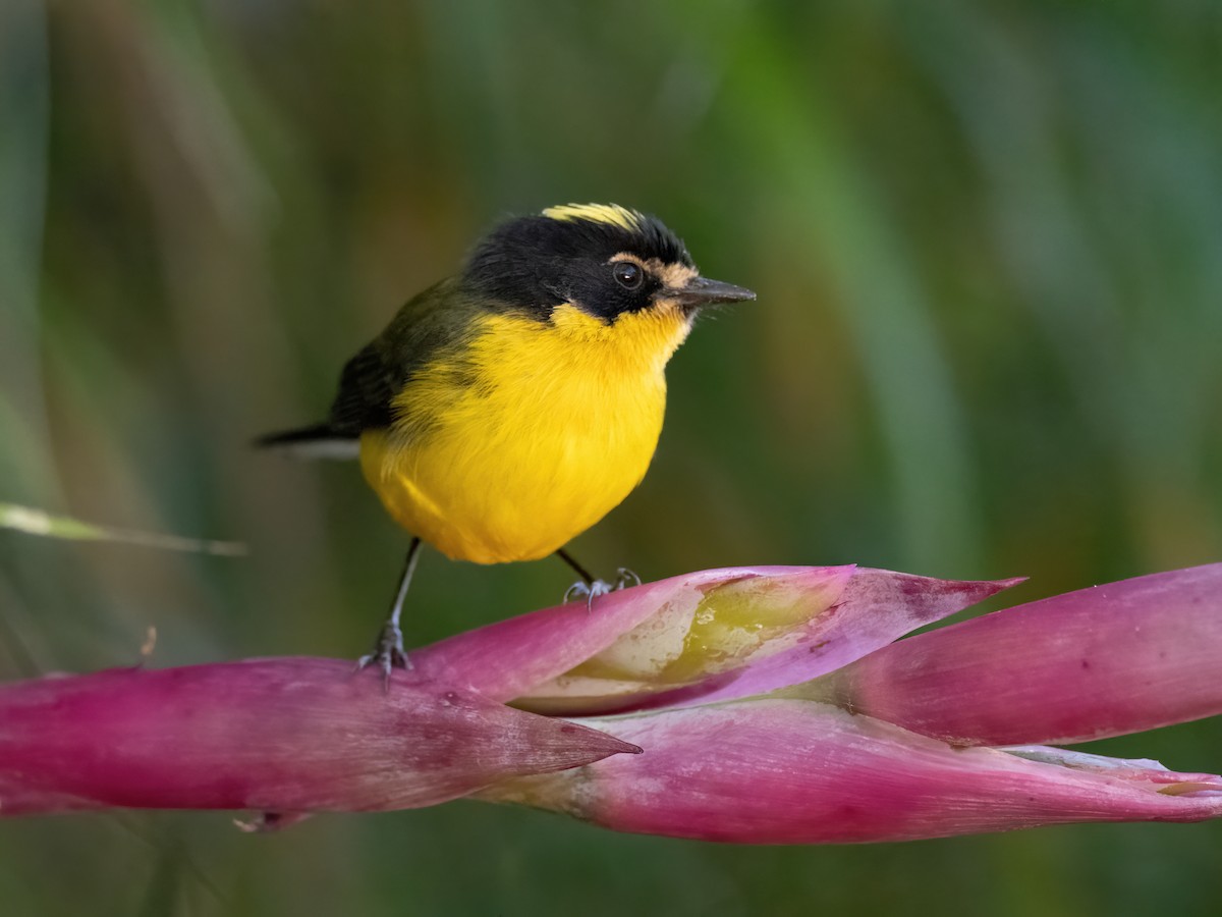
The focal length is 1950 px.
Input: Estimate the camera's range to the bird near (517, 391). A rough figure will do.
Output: I'd estimate 23 centimetres.
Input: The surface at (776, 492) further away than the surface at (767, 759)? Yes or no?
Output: yes
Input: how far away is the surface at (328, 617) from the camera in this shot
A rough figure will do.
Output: Close to 32 centimetres.
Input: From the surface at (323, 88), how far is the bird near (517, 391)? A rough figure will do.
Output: approx 10 centimetres
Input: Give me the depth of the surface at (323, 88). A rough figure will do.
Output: I'd say 31 centimetres.
